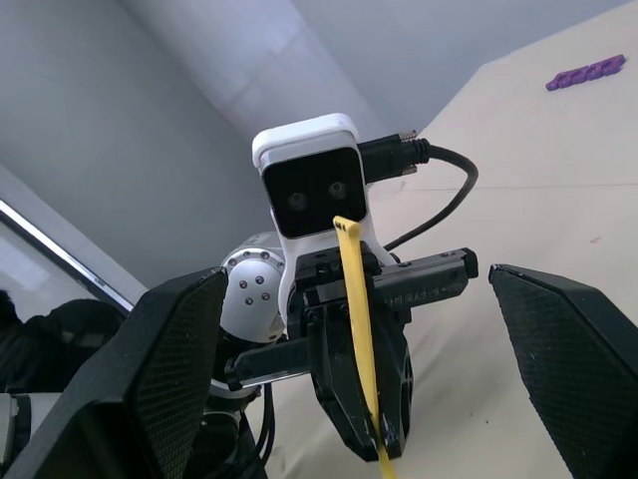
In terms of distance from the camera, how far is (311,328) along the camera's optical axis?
0.159 meters

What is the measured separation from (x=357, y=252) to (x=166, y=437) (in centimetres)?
7.6

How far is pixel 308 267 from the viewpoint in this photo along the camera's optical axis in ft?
0.605

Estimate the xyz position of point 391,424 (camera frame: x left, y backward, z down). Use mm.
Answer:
(-20, -113, 52)

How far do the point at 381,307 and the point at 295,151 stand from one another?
2.89 inches

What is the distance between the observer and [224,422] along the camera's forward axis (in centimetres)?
31.3

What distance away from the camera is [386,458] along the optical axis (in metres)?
0.112

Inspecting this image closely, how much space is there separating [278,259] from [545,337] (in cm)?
19.4

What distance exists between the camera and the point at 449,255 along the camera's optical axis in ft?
0.568

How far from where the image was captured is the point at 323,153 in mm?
162

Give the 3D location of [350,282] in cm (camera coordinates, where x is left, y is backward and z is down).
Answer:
(-1.0, -12.5, 1.3)

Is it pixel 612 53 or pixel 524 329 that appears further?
pixel 612 53

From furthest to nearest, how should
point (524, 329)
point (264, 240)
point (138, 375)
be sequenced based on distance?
point (264, 240) > point (524, 329) > point (138, 375)

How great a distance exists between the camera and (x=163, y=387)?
65mm

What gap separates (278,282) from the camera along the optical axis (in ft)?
0.840

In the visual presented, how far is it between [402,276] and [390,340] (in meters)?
0.034

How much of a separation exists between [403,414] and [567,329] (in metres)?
0.061

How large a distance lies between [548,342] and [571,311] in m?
0.011

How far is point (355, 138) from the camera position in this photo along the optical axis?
0.169 metres

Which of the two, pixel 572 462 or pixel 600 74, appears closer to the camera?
pixel 572 462

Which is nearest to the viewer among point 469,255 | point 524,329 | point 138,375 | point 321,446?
point 138,375

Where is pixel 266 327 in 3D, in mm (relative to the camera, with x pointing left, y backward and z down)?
(37, -271, 59)

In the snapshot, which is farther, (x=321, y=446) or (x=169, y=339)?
(x=321, y=446)
